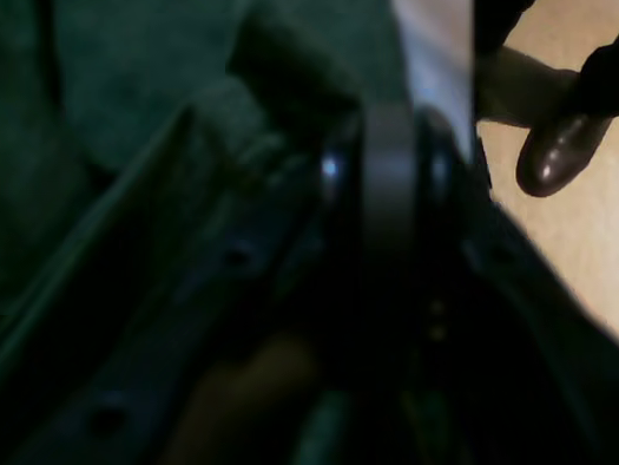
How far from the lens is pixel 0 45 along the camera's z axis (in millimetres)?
184

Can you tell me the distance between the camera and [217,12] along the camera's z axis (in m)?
0.21

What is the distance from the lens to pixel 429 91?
0.715 feet

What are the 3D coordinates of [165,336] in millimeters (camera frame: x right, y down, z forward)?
(-16, 12, 76)

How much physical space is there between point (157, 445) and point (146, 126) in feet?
0.46

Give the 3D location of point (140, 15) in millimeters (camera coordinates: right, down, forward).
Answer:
(-51, -67, 204)

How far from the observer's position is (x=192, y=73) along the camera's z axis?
7.84 inches

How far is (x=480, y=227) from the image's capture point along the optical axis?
0.09 m

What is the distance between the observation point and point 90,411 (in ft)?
0.22

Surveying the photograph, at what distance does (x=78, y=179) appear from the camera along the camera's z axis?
0.18 meters

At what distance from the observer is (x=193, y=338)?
0.07 m

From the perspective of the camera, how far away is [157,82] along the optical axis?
0.20 metres

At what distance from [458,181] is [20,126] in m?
0.13

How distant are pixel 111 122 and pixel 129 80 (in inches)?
0.58

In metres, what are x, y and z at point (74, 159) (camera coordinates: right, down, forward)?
(-0.062, -0.020, 0.181)
